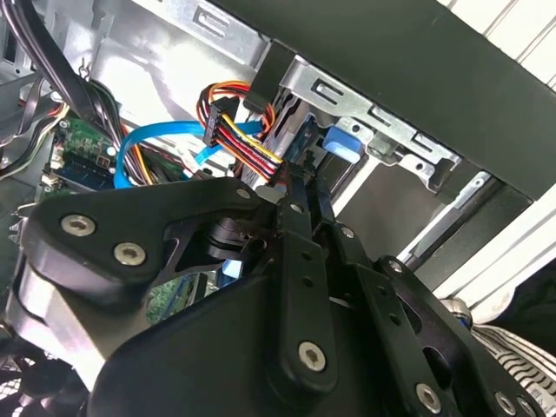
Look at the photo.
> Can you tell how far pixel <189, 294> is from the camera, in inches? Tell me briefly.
The camera sees pixel <189, 294> at a depth of 13.2in.
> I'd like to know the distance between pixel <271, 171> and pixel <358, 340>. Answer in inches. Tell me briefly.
Pixel <271, 171> and pixel <358, 340> are 3.6in apart.
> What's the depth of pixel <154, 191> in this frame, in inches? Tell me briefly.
In camera coordinates, pixel <154, 191> has a depth of 3.6in.
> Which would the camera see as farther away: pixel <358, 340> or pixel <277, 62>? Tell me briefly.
Of pixel <358, 340> and pixel <277, 62>, the one with the larger depth is pixel <277, 62>.
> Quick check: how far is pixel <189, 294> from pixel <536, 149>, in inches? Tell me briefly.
From pixel <189, 294> to pixel <536, 149> it is 11.6in.
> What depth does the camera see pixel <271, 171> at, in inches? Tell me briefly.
Seen from the camera, pixel <271, 171> lies at a depth of 6.2in.
